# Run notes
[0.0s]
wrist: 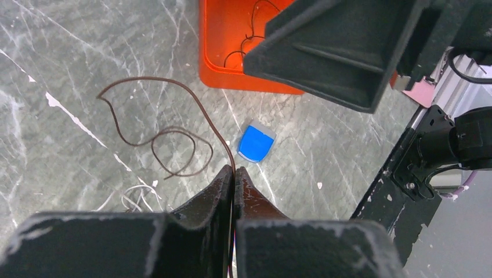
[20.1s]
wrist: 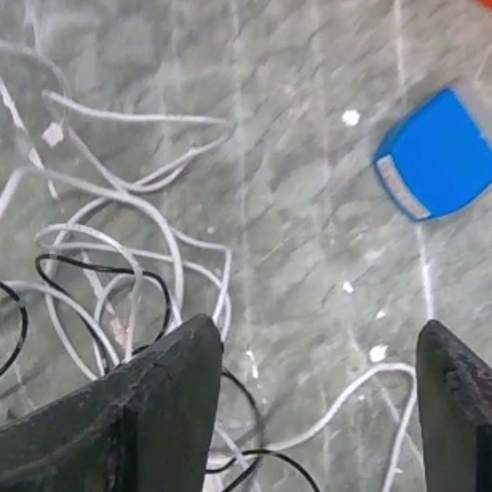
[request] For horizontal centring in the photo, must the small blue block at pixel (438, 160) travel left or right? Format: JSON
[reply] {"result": "left"}
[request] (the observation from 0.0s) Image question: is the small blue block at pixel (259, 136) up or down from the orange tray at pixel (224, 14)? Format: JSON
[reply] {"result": "down"}
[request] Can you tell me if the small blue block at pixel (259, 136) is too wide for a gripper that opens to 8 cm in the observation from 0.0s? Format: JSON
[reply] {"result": false}
